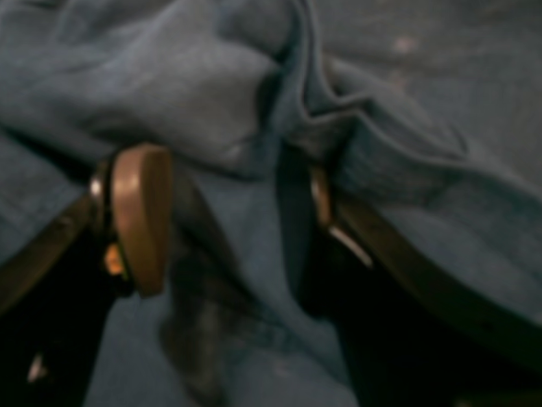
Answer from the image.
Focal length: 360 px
### Determine whether the point at (375, 228) is positioned at a distance of less than 200 millimeters from the camera.
yep

### Camera distance of the point at (533, 58)? Give it in mm.
110

### Range to the point at (382, 41)? Give it in mm.
106

### Can you tell if the point at (493, 113) is more than 300 millimeters away from the camera?
nope

### Find the distance between the point at (375, 228) and the point at (493, 113). Give it in mm.
58

